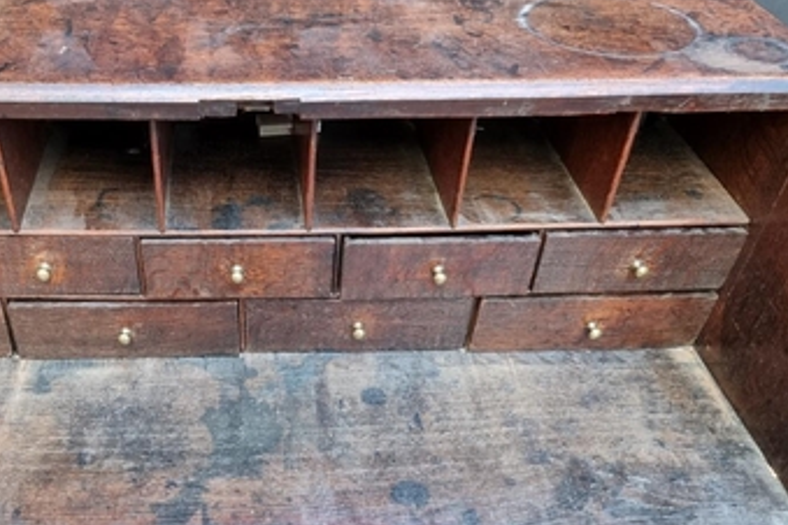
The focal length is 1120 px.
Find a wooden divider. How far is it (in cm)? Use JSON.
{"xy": [17, 159], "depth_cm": 89.5}
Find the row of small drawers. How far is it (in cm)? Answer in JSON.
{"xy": [238, 263], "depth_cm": 92.3}
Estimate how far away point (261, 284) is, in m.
0.944
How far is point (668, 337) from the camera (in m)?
1.001
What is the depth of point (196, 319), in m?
0.976
